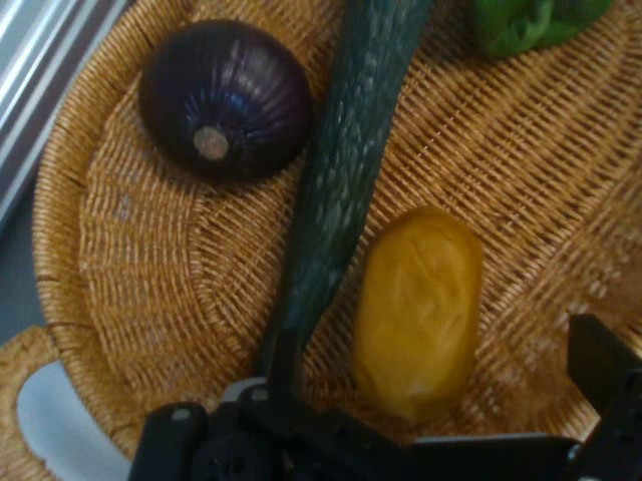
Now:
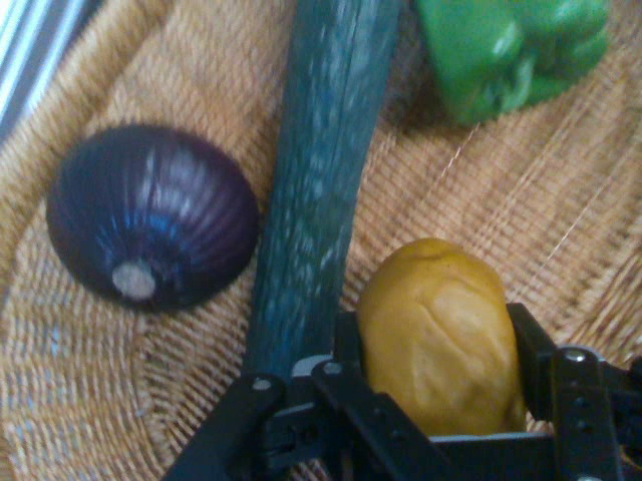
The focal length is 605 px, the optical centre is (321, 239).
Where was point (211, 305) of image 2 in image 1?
[260, 192]
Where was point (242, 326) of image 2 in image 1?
[286, 212]
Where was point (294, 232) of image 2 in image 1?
[345, 119]
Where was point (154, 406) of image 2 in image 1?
[204, 273]
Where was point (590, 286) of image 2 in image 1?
[583, 199]
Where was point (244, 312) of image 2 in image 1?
[289, 201]
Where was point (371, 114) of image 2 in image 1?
[418, 29]
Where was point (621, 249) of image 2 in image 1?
[612, 171]
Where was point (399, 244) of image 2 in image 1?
[426, 154]
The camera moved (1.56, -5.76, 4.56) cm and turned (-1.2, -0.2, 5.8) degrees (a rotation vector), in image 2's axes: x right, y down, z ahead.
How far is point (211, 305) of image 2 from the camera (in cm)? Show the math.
Match in image 1: (260, 192)
Lens distortion: small
Corrected for the turn = (260, 192) rotated by (1.2, 0.2, -5.8) degrees = (257, 186)
Parallax in y = 186 - 305 = -119 px
Pixels from centre = 186 - 239 = -53 px
Depth = (focal length * move down - pixels from centre * move ahead) / parallax = (605 * (-5.76) - (-53) * 4.56) / (-119) = (-3484.8 - (-241.68)) / (-119) = -3243.12 / (-119) = 27.3 cm
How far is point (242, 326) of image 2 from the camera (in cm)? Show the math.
Match in image 1: (286, 212)
Lens distortion: small
Corrected for the turn = (286, 212) rotated by (1.2, 0.2, -5.8) degrees = (285, 203)
Parallax in y = 203 - 326 = -123 px
Pixels from centre = 203 - 239 = -36 px
Depth = (focal length * move down - pixels from centre * move ahead) / parallax = (605 * (-5.76) - (-36) * 4.56) / (-123) = (-3484.8 - (-164.16)) / (-123) = -3320.64 / (-123) = 27.0 cm
